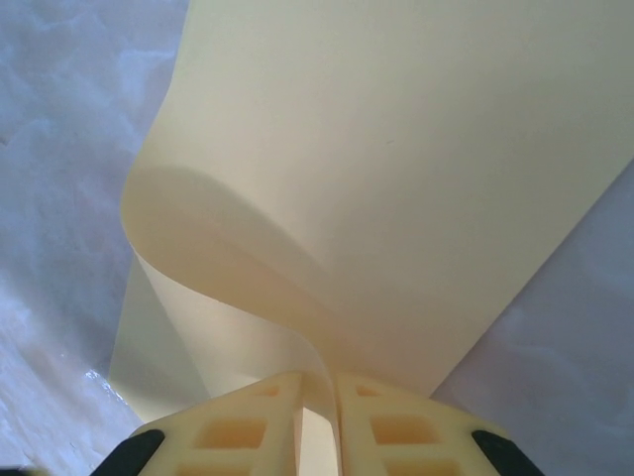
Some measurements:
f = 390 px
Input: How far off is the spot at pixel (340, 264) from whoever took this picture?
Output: That's 3.4 inches.
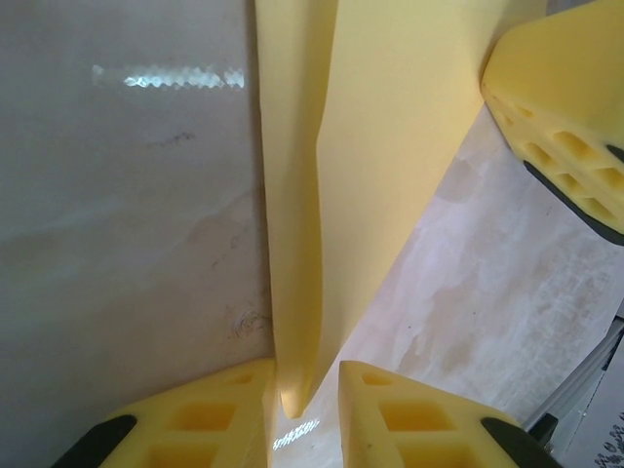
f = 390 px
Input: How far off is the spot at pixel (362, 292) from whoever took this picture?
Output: That's 3.9 inches.
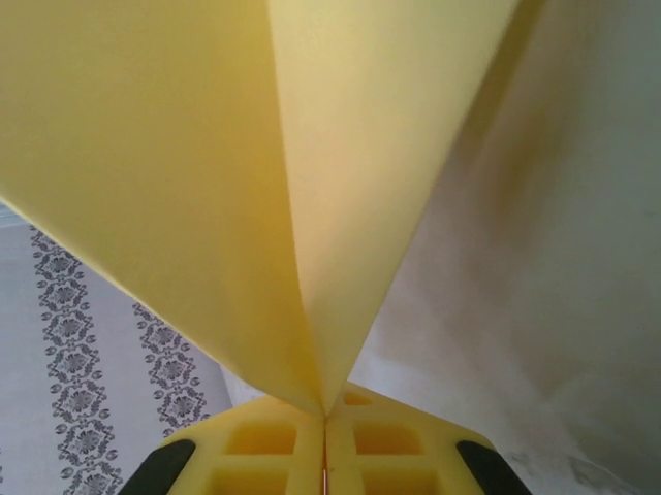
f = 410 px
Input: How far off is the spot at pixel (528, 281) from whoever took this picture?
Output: That's 2.9 inches.
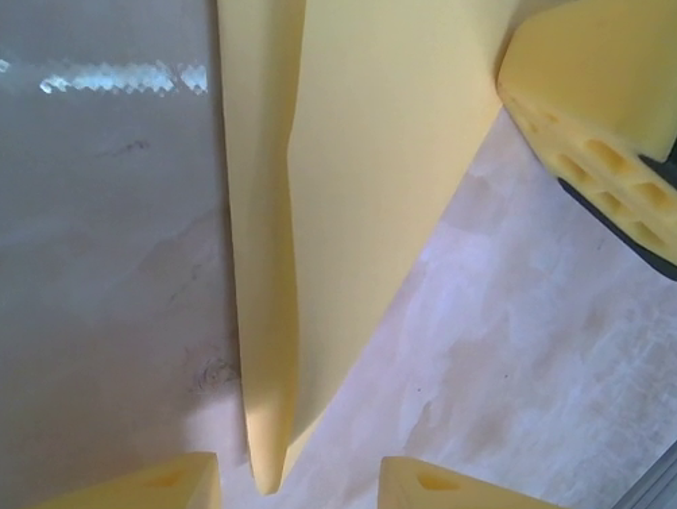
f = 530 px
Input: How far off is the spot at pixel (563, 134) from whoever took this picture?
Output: That's 4.5 inches.
